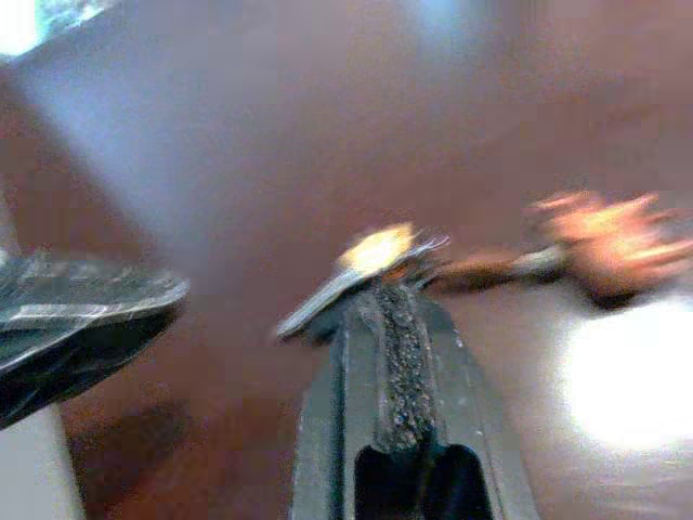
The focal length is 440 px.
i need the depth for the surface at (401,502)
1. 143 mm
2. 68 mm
2
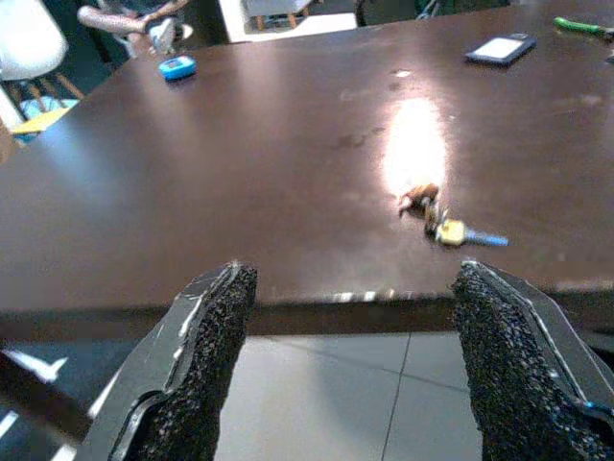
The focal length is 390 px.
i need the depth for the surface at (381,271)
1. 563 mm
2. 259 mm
2
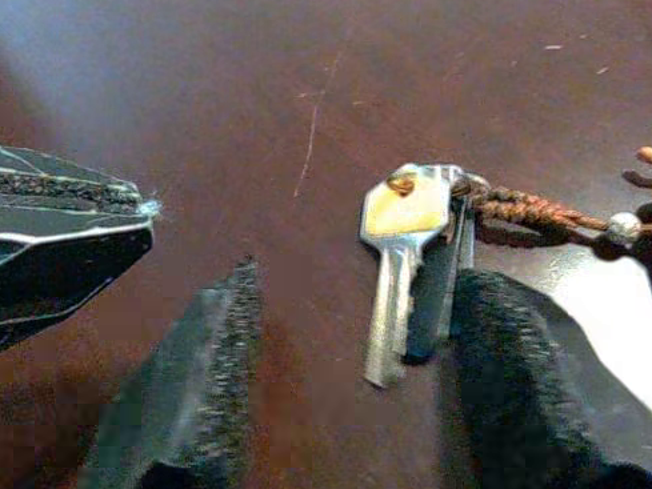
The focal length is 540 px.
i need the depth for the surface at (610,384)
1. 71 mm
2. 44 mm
1
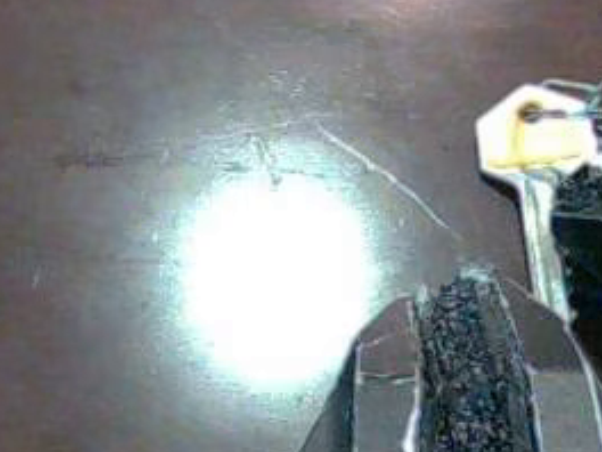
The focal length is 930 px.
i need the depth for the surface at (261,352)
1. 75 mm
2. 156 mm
2
